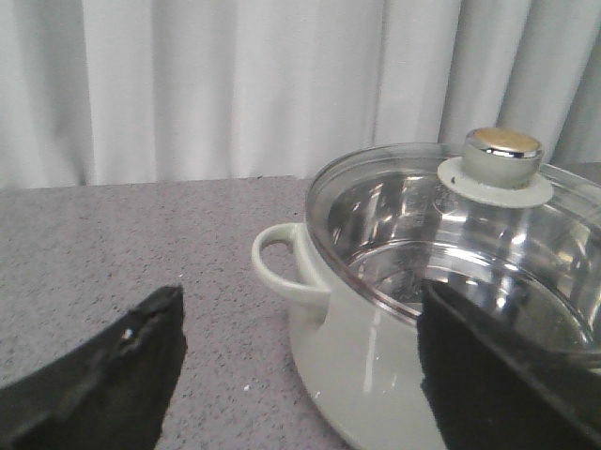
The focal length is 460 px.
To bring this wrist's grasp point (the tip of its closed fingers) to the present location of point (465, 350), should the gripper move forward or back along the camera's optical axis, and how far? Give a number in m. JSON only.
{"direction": "back", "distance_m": 0.027}

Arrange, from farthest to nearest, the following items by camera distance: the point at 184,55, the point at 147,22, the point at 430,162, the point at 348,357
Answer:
the point at 184,55 > the point at 147,22 > the point at 430,162 > the point at 348,357

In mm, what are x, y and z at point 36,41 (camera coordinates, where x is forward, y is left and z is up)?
(511, 290, 180)

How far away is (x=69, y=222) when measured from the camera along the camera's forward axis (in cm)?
52.9

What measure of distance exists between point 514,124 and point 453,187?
0.51 metres

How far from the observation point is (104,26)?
51.1 centimetres

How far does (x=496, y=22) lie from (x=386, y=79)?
0.541 ft

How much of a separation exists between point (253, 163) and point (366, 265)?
30.6cm

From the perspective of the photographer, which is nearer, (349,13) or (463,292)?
(463,292)

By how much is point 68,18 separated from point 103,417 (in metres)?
0.56

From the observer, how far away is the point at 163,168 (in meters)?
0.62

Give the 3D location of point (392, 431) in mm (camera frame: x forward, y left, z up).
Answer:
(267, -52, -129)

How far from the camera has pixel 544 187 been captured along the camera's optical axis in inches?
11.69

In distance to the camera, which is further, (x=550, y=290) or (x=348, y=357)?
(x=550, y=290)

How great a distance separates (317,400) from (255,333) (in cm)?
11.2

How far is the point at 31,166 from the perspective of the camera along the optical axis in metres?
0.58

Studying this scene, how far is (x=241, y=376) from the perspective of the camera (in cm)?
36.6

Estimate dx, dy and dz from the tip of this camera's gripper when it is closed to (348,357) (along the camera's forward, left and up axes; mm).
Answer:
(153, -28, -55)

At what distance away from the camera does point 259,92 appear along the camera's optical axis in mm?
589

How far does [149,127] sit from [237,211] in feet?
0.50

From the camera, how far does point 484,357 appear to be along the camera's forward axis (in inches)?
3.23

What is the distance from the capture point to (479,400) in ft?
0.28

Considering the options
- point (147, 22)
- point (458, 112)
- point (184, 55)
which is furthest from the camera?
point (458, 112)

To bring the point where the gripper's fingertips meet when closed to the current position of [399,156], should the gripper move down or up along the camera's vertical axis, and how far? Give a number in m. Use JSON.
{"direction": "up", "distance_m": 0.078}

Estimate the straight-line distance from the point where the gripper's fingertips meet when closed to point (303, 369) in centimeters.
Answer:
21.5

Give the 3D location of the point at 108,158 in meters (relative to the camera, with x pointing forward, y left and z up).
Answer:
(0.597, 0.247, 0.061)
